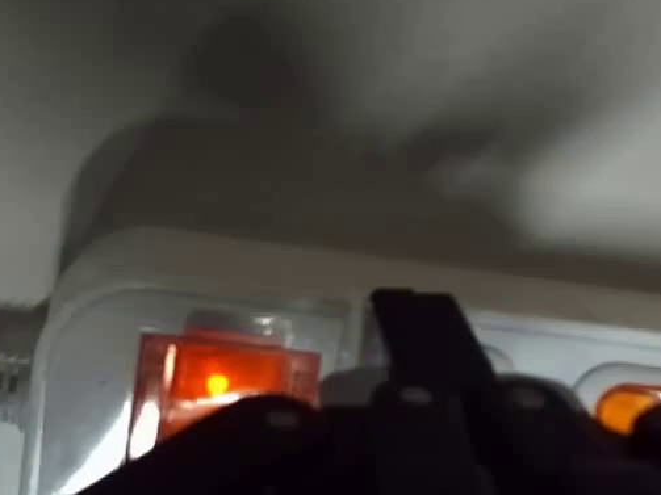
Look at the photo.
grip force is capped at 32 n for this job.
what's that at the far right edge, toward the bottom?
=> a rounded orange piece in a recess
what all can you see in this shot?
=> a pale panel with a glowing red-orange switch, a rounded orange piece on the right, and dark gripper parts in front.
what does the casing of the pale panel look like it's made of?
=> plastic, by the look of it
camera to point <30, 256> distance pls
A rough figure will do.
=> 20 centimeters
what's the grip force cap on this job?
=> 32 n
